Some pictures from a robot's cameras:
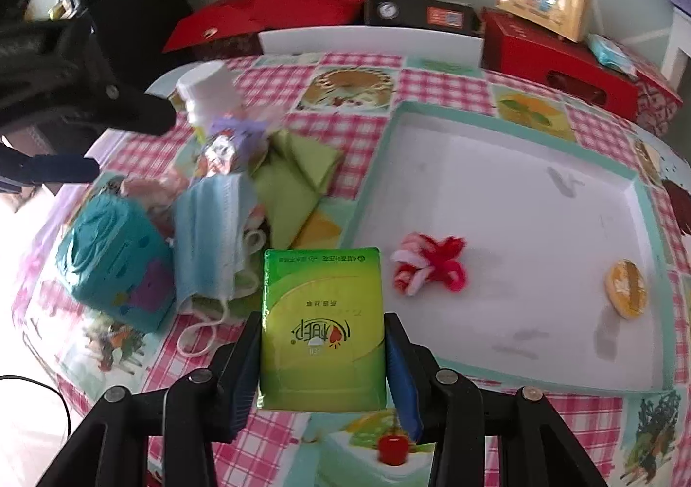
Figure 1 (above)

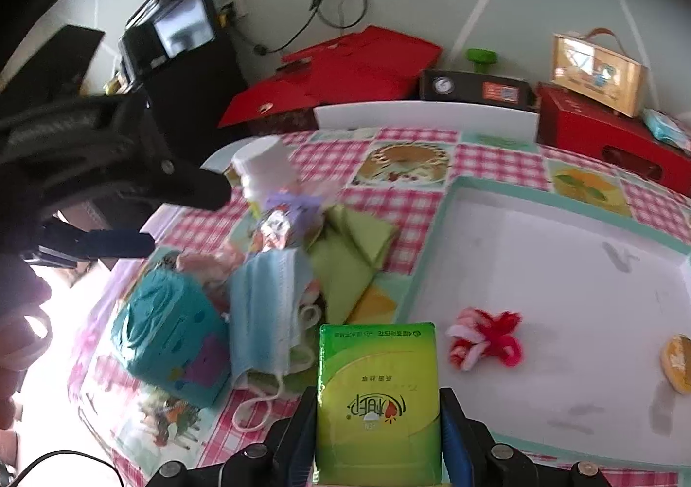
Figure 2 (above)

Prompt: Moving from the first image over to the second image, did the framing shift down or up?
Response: Up

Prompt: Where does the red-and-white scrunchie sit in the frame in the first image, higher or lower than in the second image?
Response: Higher

